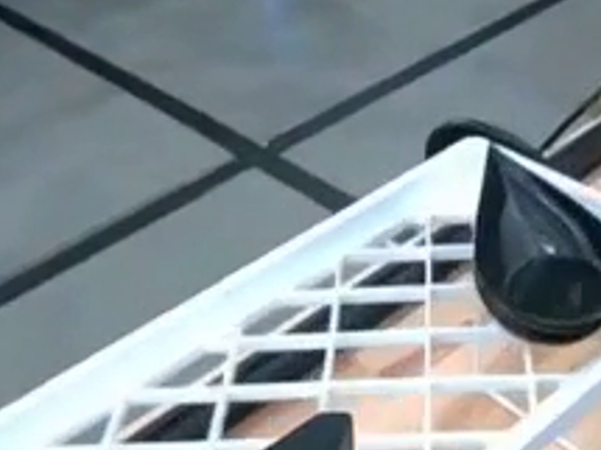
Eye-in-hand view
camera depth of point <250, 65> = 107.9 in
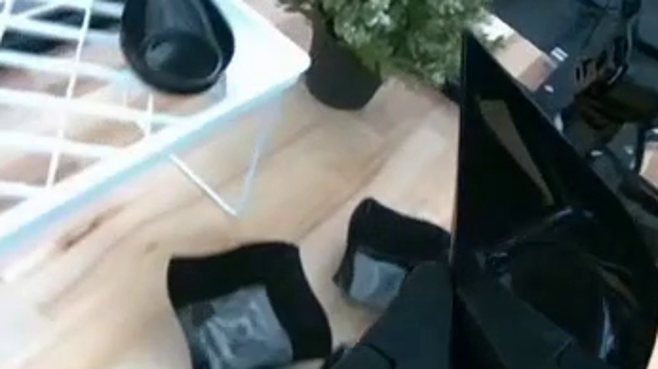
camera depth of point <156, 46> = 11.4 in
